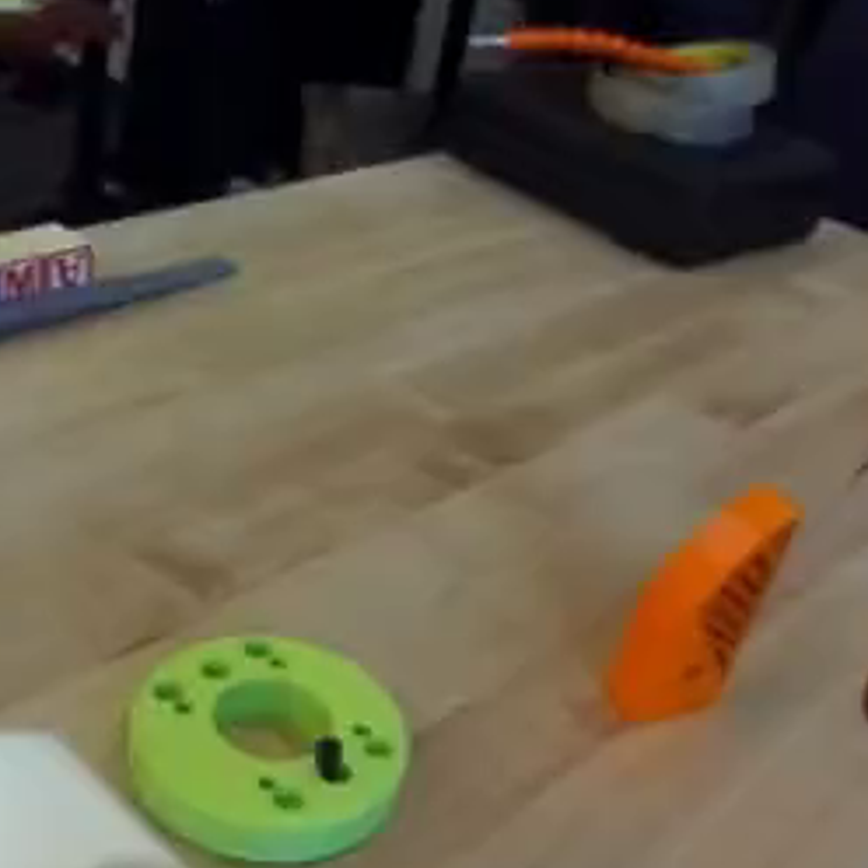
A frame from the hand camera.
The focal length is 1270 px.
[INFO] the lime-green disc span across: 3.3 inches
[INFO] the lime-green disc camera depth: 16.5 inches
